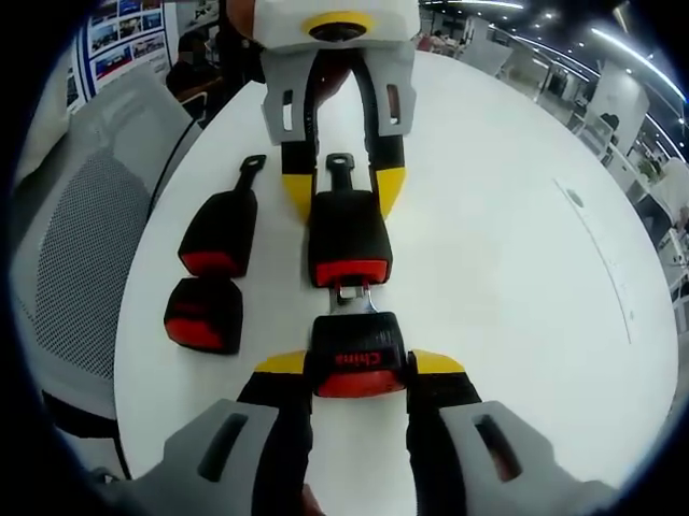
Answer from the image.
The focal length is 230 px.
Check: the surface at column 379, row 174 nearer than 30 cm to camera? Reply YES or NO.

YES

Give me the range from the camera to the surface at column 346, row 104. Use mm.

310 mm

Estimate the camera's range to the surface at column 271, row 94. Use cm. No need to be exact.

10 cm

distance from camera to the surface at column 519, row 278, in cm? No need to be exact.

17 cm

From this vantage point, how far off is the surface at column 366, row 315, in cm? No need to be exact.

13 cm

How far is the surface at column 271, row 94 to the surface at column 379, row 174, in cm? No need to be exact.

9 cm

